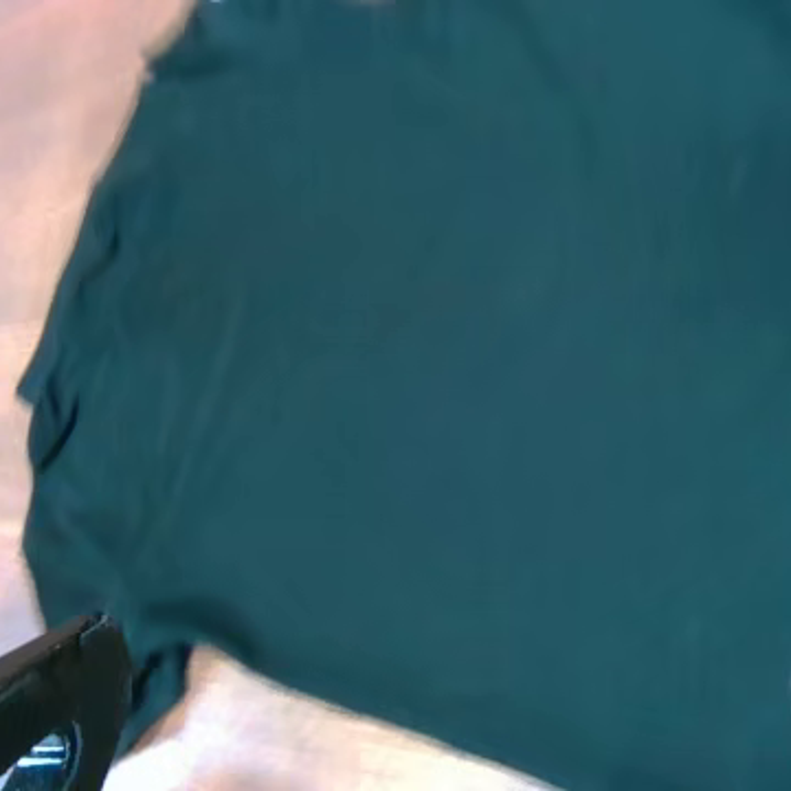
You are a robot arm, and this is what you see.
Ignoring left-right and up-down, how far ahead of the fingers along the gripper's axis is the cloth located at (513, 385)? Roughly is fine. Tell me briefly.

Approx. 24 centimeters.

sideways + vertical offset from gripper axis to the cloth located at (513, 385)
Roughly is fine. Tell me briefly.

Shift 2 centimeters right and 7 centimeters down.

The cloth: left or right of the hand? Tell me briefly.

My answer: right.

